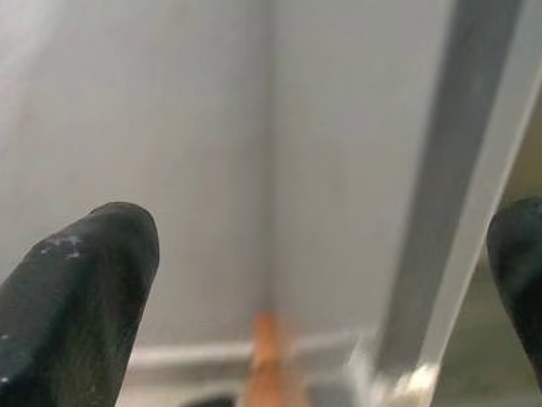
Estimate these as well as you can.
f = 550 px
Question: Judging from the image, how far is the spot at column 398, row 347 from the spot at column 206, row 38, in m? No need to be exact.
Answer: Around 0.44m.

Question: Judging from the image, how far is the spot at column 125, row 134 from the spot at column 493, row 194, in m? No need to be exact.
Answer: Around 0.53m.

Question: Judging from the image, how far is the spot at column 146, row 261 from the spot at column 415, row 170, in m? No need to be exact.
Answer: Around 0.09m.

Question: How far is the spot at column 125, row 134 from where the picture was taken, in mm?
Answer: 631mm.

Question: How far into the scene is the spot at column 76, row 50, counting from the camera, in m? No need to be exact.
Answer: Roughly 0.56m from the viewpoint.

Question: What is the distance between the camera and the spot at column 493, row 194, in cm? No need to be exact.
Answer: I'd estimate 16cm.

